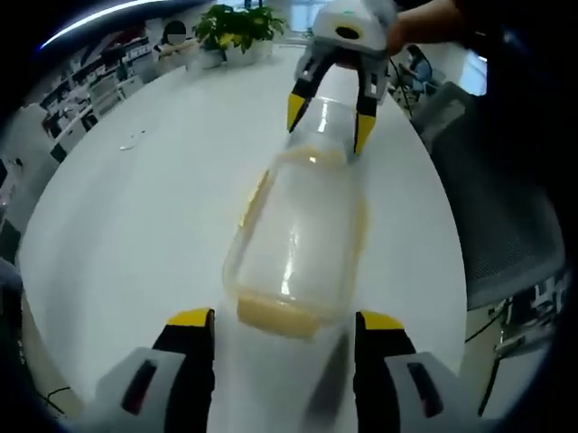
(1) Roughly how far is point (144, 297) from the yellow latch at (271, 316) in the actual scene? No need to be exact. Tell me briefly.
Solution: Measured in 3D, the distance from point (144, 297) to the yellow latch at (271, 316) is 13cm.
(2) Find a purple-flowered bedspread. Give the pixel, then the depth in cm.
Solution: I can't spot any purple-flowered bedspread.
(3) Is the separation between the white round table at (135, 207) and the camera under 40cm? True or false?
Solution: true
